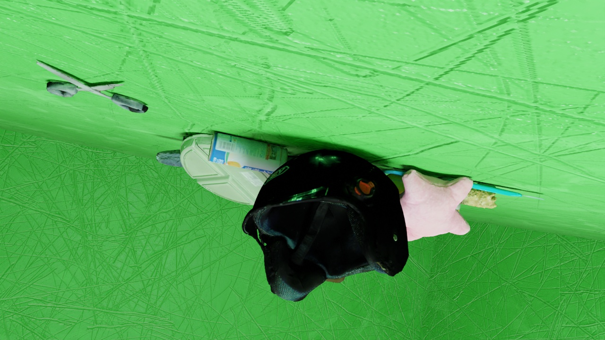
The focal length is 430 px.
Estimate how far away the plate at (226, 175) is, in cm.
89.0
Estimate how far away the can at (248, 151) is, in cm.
77.0
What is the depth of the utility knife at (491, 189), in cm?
77.7
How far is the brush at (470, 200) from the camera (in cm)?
82.8
